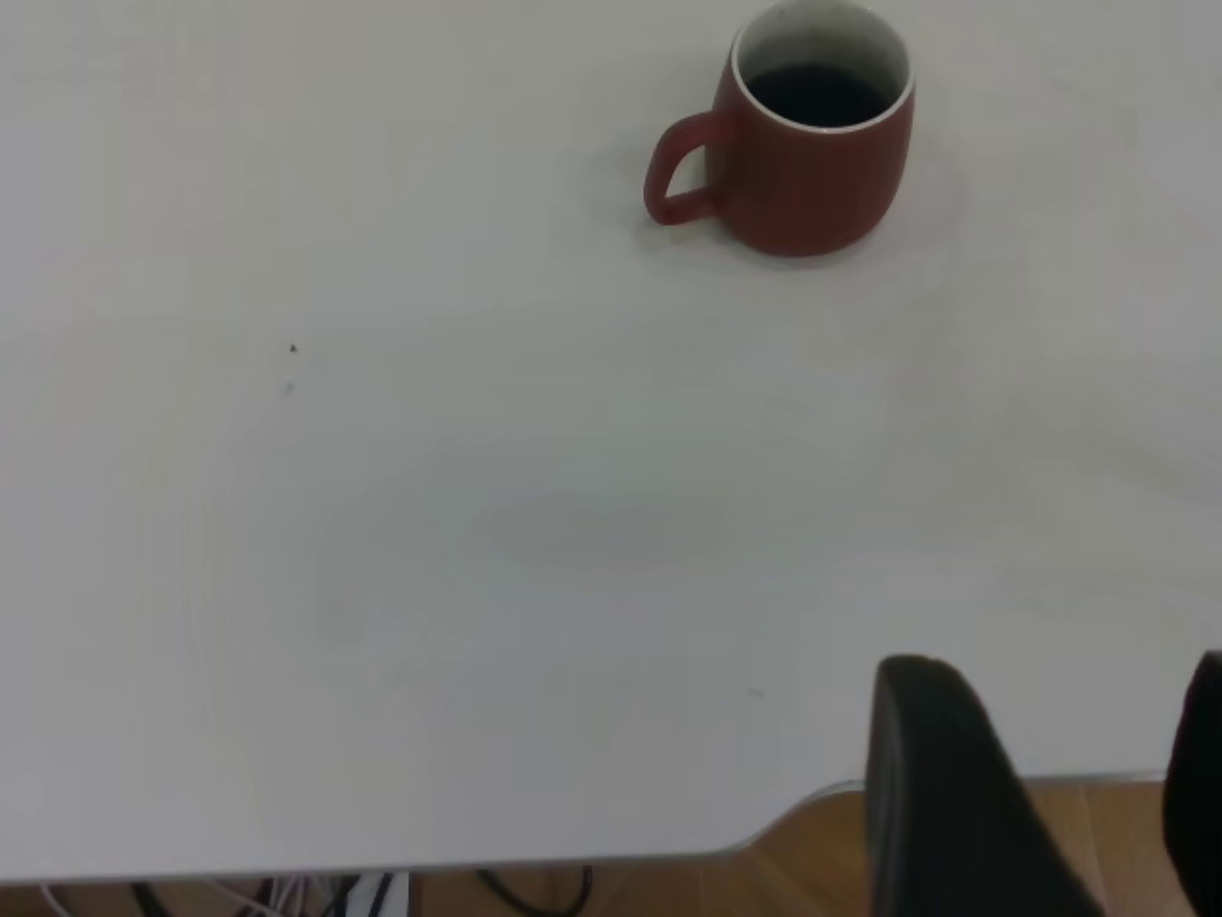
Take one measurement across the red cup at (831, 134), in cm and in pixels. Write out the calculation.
Physical size: about 8.8 cm
Endpoints: (715, 101), (906, 156)
Size in the image = sqrt((906 - 715)^2 + (156 - 101)^2) = 199 px
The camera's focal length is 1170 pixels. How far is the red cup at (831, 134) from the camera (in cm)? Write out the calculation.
Depth = focal length * physical size / size in the image = 1170 * 8.8 / 199 = 51.7 cm
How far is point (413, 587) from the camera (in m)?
0.489
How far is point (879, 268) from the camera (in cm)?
55.6
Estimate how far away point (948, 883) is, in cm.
8.0
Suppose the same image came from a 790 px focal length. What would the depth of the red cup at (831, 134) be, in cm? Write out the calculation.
Depth = focal length * physical size / size in the image = 790 * 8.8 / 199 = 34.9 cm
